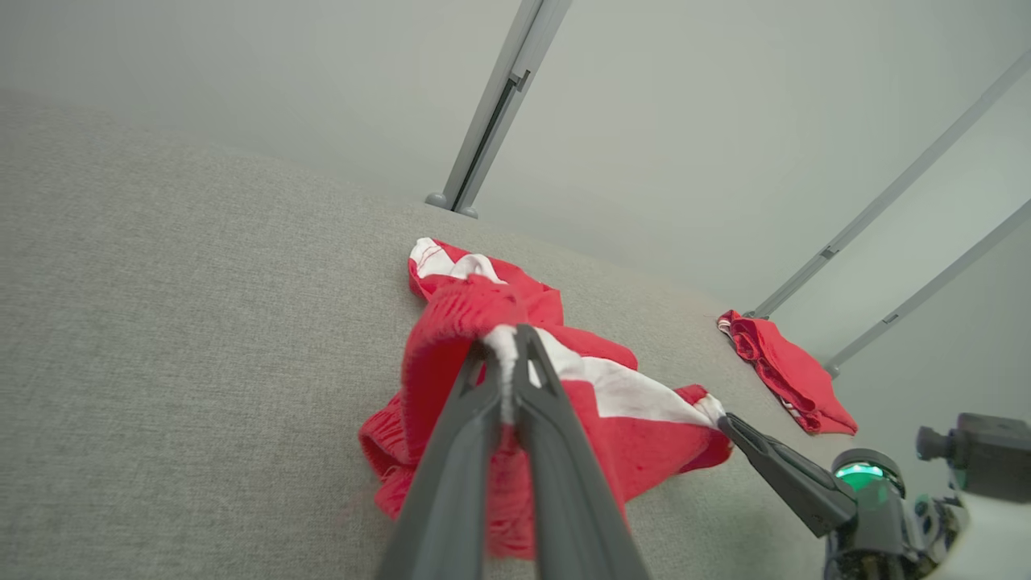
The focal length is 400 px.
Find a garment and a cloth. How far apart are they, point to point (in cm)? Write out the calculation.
Garment: pixel (656, 437), depth: about 25.5 cm
Cloth: pixel (789, 369), depth: about 51.2 cm
Gap across the image: about 26.6 cm
Depth gap = 51.2 - 25.5 = 25.7 cm
Straight-line distance = sqrt(gap across the image^2 + depth gap^2) = sqrt(26.6^2 + 25.7^2) = 37.0 cm
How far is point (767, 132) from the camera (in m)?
0.826
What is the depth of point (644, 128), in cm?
76.3
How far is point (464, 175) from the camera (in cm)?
76.6
